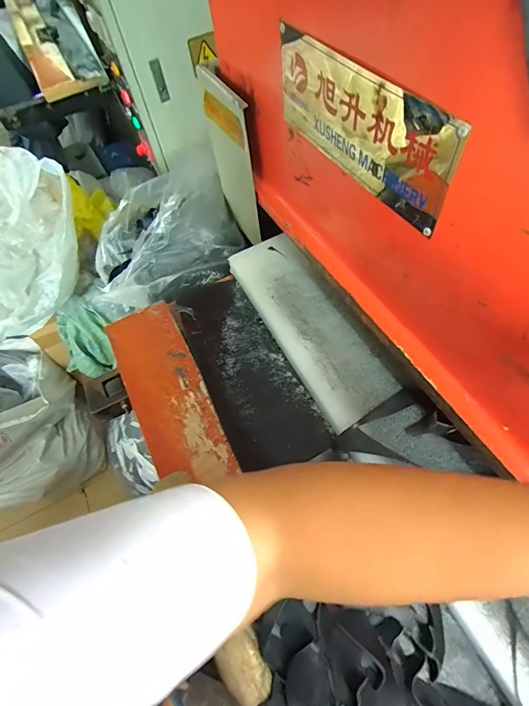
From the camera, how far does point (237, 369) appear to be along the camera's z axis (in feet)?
1.873

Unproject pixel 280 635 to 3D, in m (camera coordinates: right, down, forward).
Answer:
(0.016, 0.290, 0.372)

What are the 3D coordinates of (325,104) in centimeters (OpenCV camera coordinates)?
(6.6, -26.8, 39.1)

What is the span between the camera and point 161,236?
2.437 feet

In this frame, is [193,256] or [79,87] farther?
[79,87]

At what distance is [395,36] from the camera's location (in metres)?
0.281

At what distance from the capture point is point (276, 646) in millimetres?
367

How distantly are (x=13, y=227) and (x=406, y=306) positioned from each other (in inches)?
40.59

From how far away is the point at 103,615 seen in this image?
0.544 ft

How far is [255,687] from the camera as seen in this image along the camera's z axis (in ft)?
1.101

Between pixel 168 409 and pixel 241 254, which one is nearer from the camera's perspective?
pixel 168 409

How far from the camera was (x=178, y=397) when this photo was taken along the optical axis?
0.540 metres

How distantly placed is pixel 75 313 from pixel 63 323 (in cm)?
7.6

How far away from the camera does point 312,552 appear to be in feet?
0.690

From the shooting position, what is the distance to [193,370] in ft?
1.827

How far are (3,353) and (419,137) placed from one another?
1.436 meters

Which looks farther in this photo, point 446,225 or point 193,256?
point 193,256

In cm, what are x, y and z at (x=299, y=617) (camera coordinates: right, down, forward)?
(3.7, 27.7, 38.0)

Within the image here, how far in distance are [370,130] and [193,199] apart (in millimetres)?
479

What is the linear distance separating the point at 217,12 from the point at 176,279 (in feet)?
1.315

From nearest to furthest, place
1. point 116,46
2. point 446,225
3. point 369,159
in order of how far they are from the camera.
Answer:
point 446,225, point 369,159, point 116,46

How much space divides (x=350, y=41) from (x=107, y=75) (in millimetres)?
1026

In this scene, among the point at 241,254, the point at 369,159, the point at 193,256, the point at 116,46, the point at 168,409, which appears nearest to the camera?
the point at 369,159
